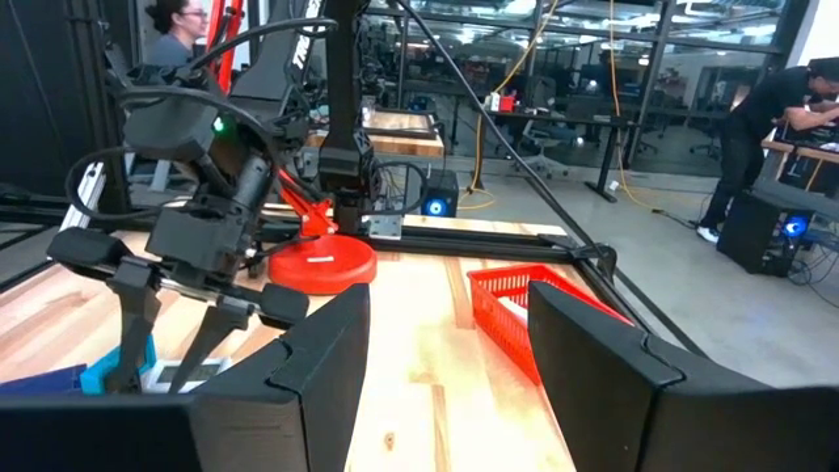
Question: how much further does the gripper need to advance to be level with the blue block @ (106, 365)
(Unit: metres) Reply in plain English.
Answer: Counting only the direction the gripper points, the blue block @ (106, 365) is ahead of the jaw tips by 0.182 meters.

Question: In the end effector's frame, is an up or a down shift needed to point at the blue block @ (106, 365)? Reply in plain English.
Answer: In the gripper's frame, the vertical direction toward the blue block @ (106, 365) is down.

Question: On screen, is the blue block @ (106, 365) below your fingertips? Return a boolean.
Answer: True.

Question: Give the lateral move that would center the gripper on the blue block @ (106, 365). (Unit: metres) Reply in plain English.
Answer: The side-to-side move that centers the gripper on the blue block @ (106, 365) is 0.257 meters left.

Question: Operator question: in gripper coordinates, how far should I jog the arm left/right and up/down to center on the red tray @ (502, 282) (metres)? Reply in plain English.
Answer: The in-plane displacement from the gripper axis to the red tray @ (502, 282) amounts to 0.092 meters right and 0.183 meters down.

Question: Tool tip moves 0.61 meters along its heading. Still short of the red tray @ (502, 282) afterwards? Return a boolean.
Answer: False

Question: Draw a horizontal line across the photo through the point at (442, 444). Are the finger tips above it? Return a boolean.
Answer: True.

